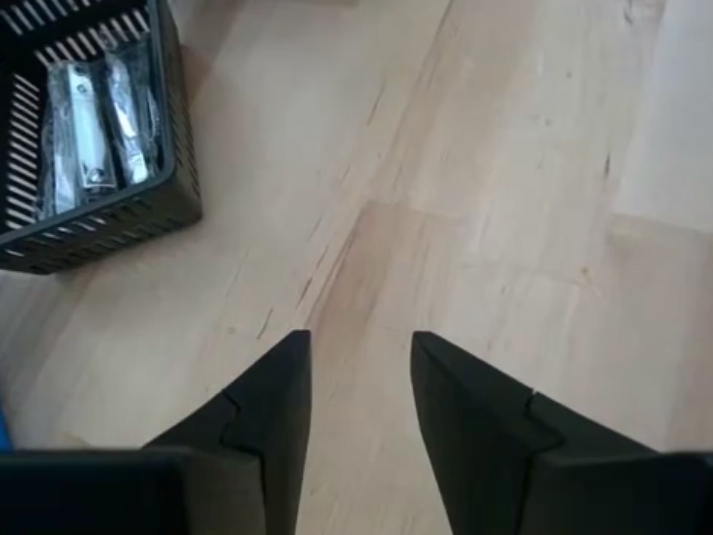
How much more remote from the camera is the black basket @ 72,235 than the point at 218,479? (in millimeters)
146
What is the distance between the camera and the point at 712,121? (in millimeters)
200
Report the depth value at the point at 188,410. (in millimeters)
193
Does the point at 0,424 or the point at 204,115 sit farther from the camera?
point at 204,115
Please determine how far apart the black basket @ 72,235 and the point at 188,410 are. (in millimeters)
85
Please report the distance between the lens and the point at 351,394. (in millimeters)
185
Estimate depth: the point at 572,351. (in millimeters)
178
